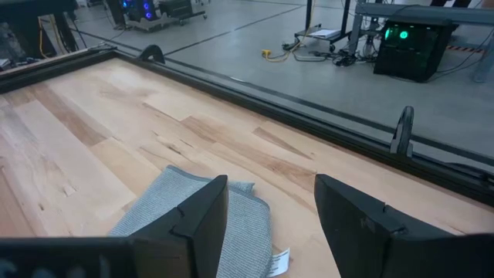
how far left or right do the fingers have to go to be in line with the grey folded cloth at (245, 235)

left by 1.3 cm

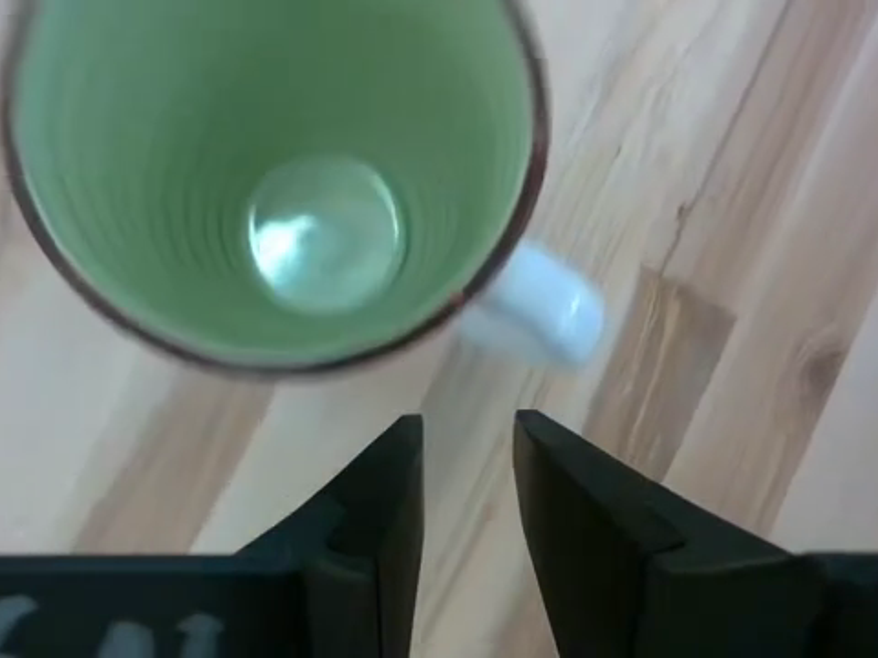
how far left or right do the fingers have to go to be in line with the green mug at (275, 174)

left by 5.2 cm

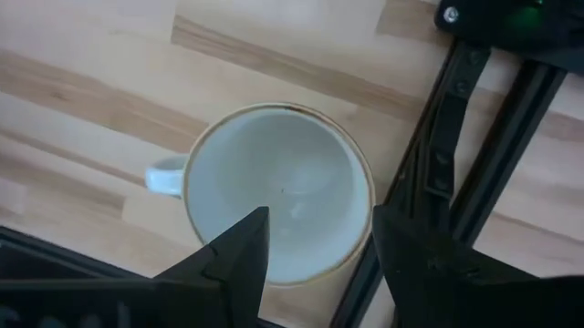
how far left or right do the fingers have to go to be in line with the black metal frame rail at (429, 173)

right by 7.8 cm

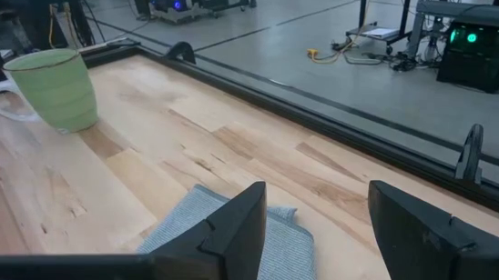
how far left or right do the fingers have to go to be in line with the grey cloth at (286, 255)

left by 1.4 cm

